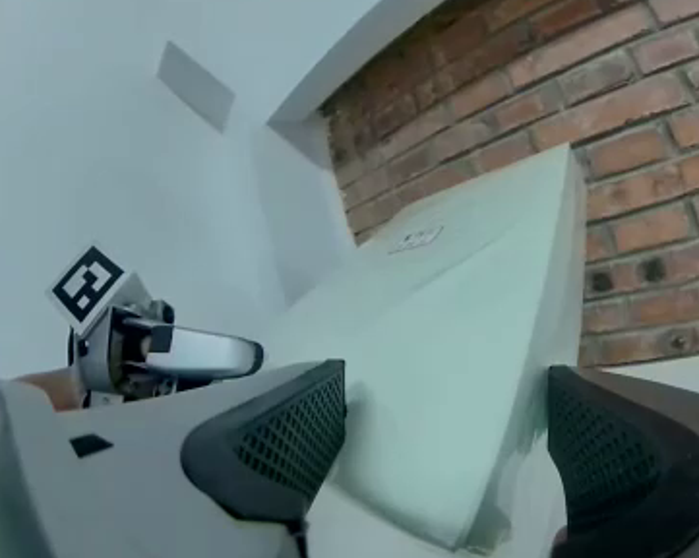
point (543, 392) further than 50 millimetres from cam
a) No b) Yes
b
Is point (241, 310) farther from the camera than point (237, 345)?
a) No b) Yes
b
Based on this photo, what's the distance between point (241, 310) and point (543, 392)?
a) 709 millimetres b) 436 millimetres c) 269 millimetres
a
